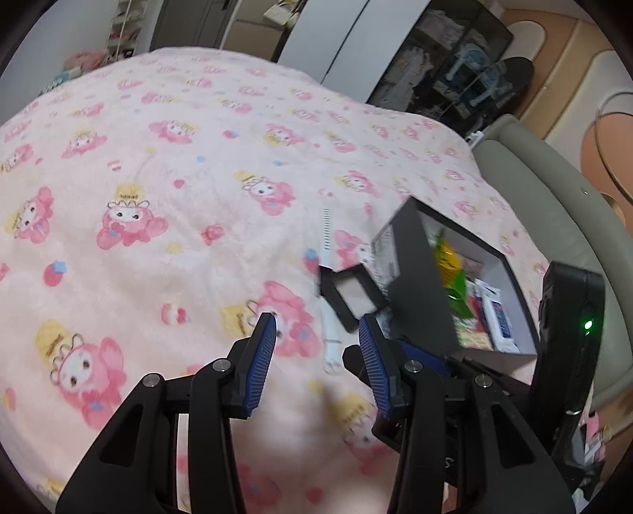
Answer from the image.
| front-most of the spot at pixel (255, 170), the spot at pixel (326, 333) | the spot at pixel (326, 333) |
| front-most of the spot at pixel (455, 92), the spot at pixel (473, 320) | the spot at pixel (473, 320) |
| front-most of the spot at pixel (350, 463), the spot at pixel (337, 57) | the spot at pixel (350, 463) |
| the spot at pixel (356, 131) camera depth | 71 cm |
